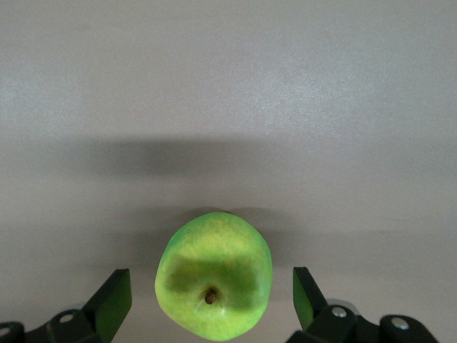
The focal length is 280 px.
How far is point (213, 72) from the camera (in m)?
0.204
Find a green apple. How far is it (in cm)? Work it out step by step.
Location: (215, 276)
Edges: (165, 249), (268, 301)
Span in pixels = sqrt((268 - 165)^2 + (301 - 249)^2) = 115 px
Actual span: about 7.3 cm
Distance = focal length * actual span / span in pixels = 280 * 7.3 / 115 = 17.8 cm
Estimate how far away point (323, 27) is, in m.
0.195
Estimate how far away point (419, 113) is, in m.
0.201
